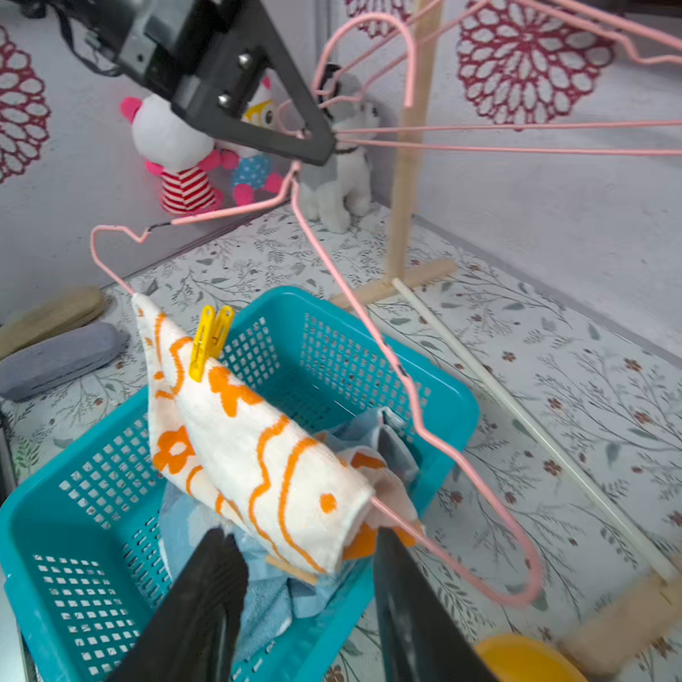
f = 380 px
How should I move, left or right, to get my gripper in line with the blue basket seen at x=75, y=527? left
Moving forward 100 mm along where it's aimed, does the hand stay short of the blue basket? Yep.
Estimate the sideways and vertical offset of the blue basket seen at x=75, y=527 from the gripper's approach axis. Left by 212 mm, then down by 220 mm.
